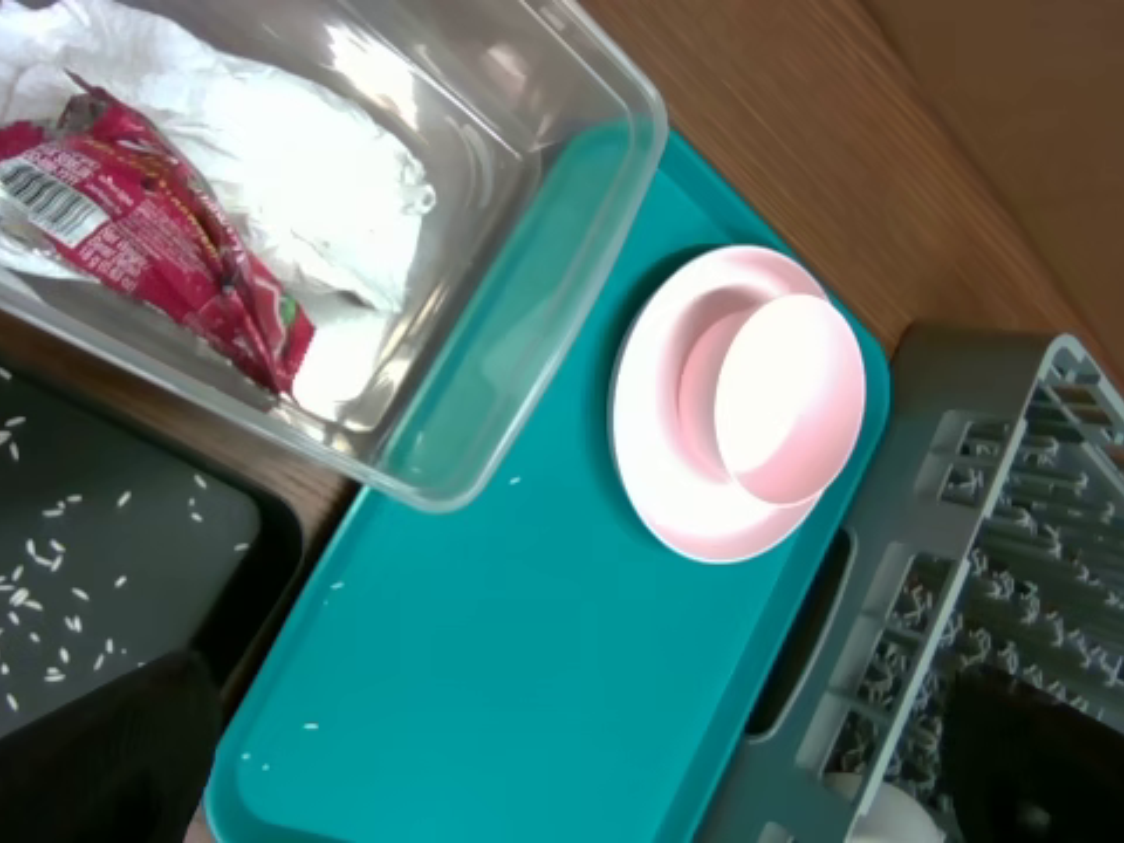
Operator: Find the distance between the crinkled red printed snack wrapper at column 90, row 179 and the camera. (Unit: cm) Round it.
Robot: 24
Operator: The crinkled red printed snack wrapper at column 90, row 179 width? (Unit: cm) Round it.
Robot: 5
